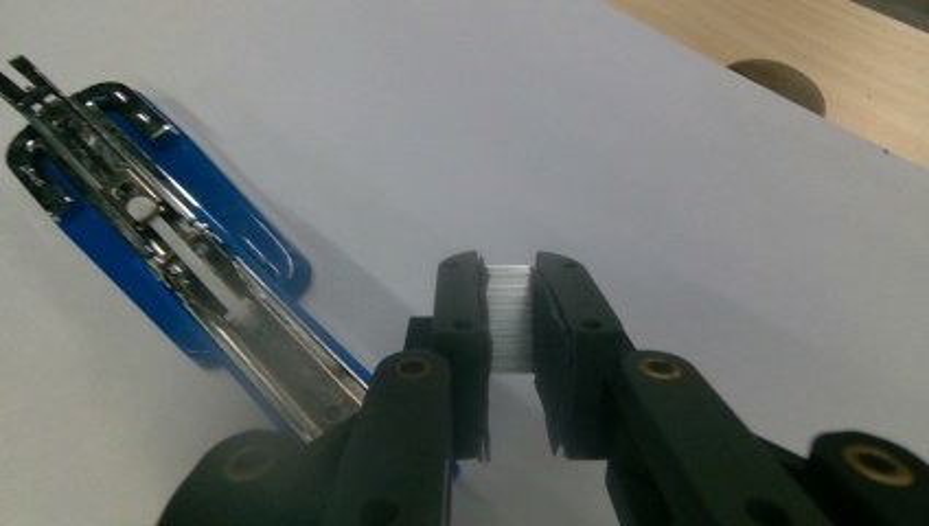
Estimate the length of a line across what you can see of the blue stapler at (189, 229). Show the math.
Real size ~ 5.2 cm
Opposite edges: (127, 293), (233, 186)
Size in the image = sqrt((233 - 127)**2 + (293 - 186)**2) = 151 px
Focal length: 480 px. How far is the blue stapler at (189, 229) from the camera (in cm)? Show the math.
Depth = focal length * real size / size in the image = 480 * 5.2 / 151 = 16.5 cm
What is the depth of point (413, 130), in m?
0.20
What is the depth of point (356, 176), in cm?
18.9
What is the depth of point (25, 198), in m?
0.19
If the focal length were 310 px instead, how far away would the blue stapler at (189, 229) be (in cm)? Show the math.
Depth = focal length * real size / size in the image = 310 * 5.2 / 151 = 10.7 cm
